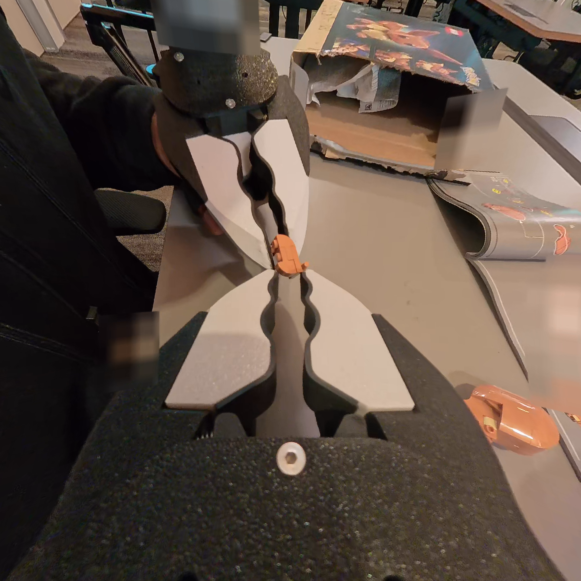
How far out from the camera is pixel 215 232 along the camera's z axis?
191mm

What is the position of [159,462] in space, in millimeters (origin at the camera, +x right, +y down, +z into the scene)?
(-26, 34, 49)

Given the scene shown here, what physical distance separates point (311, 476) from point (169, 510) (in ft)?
0.09

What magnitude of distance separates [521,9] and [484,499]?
3.00 metres

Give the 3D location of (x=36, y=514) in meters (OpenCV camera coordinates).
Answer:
(-0.130, 0.115, 0.125)

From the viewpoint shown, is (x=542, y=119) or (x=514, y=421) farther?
(x=542, y=119)

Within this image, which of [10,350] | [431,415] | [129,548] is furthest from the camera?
[10,350]

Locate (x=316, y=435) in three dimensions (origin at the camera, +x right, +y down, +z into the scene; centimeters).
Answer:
(1.7, 9.9, 16.6)

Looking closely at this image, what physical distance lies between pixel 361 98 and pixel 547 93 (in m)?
0.49

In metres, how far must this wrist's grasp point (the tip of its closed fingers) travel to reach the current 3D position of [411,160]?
0.31

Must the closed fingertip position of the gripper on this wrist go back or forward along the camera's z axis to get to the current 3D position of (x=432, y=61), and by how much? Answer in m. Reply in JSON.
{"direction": "forward", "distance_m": 0.187}

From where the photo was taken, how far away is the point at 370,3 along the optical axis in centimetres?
308.8

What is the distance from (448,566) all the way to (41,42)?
11.594ft

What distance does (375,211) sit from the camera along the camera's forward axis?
285 millimetres

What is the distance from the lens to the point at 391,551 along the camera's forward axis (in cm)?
3.9

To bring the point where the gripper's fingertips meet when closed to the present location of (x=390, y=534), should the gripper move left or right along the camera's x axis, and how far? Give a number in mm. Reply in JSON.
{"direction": "right", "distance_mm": 17}

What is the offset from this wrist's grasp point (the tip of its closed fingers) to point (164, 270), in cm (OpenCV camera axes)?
(-11.2, -0.8, 7.3)

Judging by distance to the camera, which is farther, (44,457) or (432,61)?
(432,61)

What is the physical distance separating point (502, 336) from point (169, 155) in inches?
11.78

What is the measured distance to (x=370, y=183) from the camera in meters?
0.31

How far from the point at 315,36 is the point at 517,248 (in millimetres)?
368

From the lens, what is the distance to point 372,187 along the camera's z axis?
0.31 metres

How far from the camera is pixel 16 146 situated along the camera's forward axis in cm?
13.4

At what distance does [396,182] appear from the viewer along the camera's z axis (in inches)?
12.48

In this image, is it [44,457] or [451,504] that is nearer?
[451,504]

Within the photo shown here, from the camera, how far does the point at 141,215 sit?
38.3 centimetres

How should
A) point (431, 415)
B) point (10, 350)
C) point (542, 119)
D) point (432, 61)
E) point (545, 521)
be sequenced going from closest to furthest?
point (431, 415), point (10, 350), point (545, 521), point (432, 61), point (542, 119)
